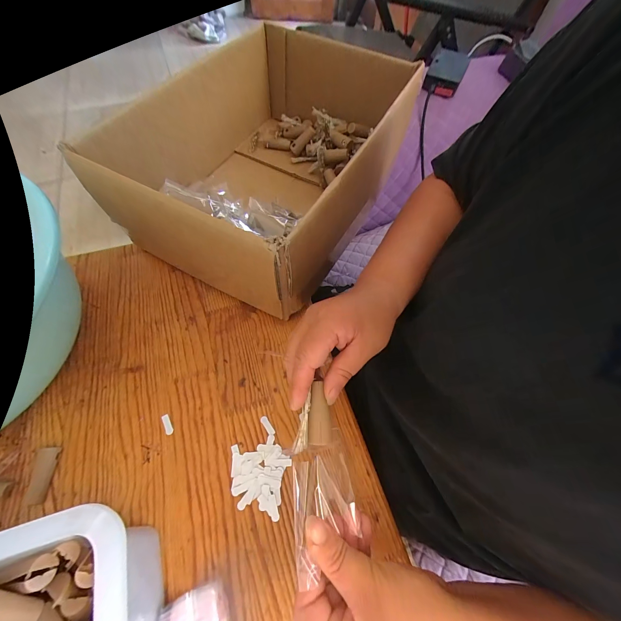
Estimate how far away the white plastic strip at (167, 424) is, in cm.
30.4
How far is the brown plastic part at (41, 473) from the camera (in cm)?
27.4
